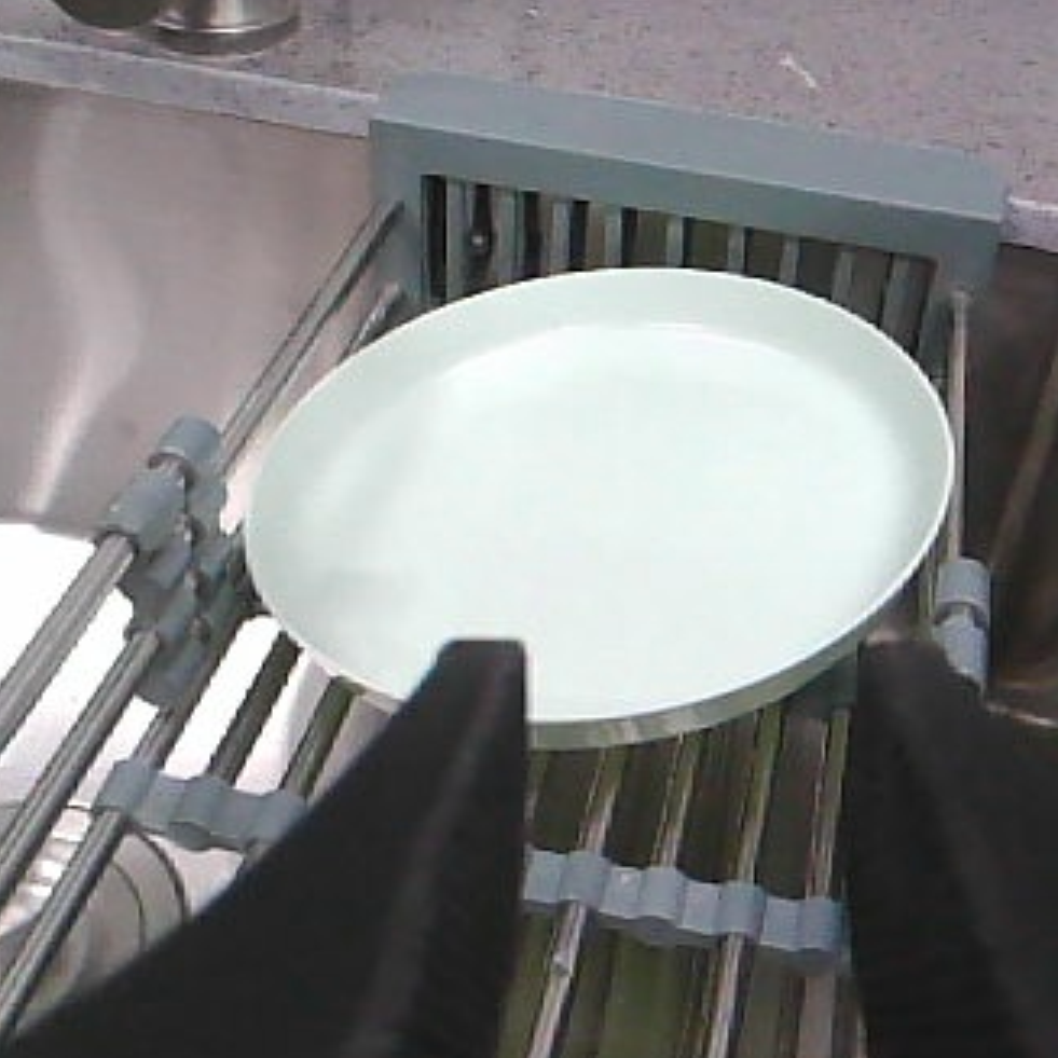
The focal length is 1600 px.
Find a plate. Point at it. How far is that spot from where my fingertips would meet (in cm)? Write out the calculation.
Where the fingertips would meet: at (700, 755), depth ≈ 12.0 cm
Plate: at (606, 477), depth ≈ 44.1 cm
Forward = object depth - fingertip depth = 44.1 - 12.0 = 32.1 cm
Right of the fingertips ≈ -2.6 cm
Down from the fingertips ≈ 0.3 cm
Total distance = sqrt(forward^2 + right^2 + down^2) = sqrt(32.1^2 + (-2.6)^2 + 0.3^2) = 32.2 cm
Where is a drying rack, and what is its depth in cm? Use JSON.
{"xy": [687, 198], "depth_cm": 48.4}
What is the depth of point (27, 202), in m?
0.537
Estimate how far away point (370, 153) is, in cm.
49.4
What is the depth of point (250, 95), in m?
0.506
